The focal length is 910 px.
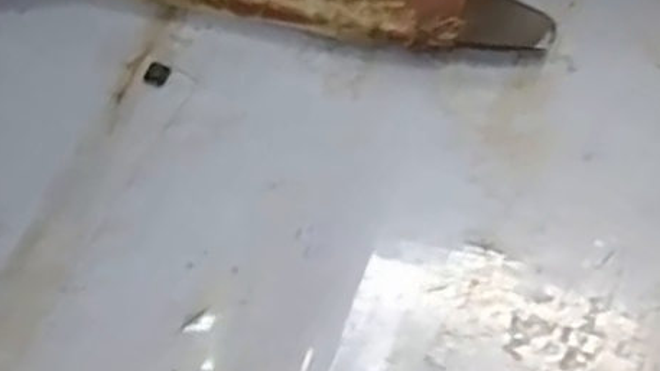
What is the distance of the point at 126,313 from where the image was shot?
0.296m

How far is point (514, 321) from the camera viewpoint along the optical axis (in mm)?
287

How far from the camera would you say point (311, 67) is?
32.8 centimetres

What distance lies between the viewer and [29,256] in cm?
30.6

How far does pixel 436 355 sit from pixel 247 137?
10.0 centimetres

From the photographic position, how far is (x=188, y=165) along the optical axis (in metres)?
0.316

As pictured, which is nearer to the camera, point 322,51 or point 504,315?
point 504,315

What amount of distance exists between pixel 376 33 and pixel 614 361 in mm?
136

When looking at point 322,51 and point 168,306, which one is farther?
point 322,51

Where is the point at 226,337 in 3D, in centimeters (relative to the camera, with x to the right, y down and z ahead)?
(-3.3, 4.9, 29.0)

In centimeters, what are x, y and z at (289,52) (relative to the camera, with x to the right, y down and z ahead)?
(-1.5, -4.8, 33.1)

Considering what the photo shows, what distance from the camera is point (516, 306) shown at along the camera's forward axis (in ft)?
0.947

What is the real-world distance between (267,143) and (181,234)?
0.143 feet

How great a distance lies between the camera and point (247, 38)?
0.334 meters

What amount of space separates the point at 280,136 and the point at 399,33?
5.5cm

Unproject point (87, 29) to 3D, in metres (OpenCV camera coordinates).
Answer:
(-0.089, -0.057, 0.339)

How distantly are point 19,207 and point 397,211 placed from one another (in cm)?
12.9

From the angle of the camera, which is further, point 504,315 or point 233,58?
point 233,58

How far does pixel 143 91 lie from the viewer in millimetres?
329

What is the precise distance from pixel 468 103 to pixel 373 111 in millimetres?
34

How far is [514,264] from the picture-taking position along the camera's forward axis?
11.57 inches
